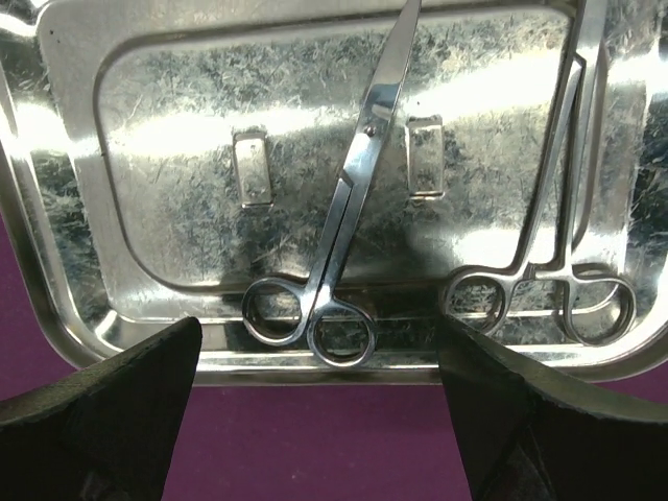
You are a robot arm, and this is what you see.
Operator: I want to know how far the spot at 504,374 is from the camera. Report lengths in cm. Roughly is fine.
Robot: 9 cm
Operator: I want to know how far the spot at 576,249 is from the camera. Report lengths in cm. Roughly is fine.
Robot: 14 cm
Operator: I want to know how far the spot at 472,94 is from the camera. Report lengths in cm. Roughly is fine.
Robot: 13 cm
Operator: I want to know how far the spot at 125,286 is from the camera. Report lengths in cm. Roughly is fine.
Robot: 16 cm
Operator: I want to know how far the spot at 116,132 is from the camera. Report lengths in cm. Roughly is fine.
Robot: 15 cm
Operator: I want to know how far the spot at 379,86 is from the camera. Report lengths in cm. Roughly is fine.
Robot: 13 cm
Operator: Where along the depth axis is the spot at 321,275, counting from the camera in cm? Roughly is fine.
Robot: 15 cm
